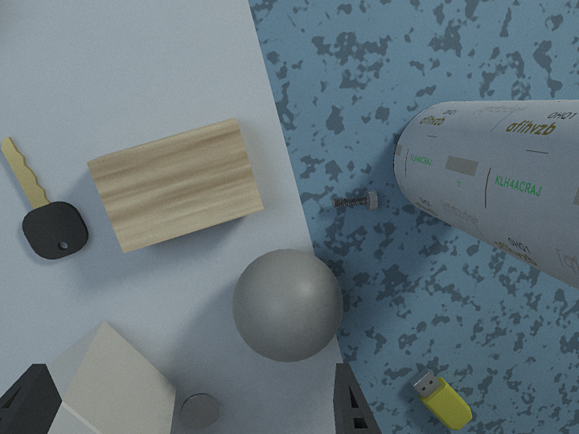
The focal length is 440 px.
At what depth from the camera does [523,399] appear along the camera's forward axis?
10.21 inches

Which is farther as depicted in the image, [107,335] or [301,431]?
[301,431]

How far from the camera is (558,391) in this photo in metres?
0.262

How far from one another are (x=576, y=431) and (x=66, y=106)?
1.095 ft

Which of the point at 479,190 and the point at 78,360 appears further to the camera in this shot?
the point at 78,360

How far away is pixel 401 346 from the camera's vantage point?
237 mm

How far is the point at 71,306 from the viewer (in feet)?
0.666

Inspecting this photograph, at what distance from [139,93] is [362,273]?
13.3 centimetres

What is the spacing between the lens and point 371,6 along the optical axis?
192 millimetres

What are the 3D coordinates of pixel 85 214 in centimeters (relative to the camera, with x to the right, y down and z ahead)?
(-8.9, -0.1, 19.4)

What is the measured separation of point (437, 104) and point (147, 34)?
5.08 inches

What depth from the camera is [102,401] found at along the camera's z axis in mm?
167

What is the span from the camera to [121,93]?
0.606 ft

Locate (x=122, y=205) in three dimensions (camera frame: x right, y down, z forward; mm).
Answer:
(-66, -5, 175)

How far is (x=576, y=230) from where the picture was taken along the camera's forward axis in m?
0.102

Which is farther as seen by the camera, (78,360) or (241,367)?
(241,367)

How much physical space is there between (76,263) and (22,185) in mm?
40
